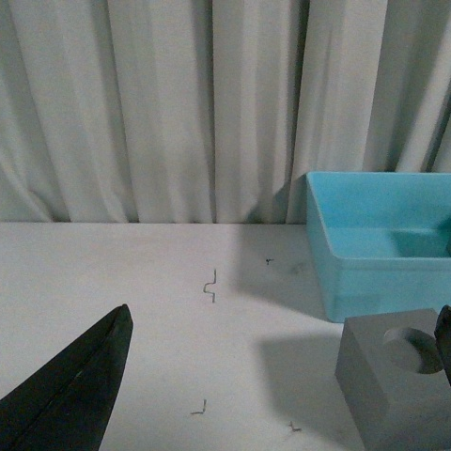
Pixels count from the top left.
**How far away from the fingertips is the recessed cube at pixel (x=402, y=403)?**
Estimated at 23.2 centimetres.

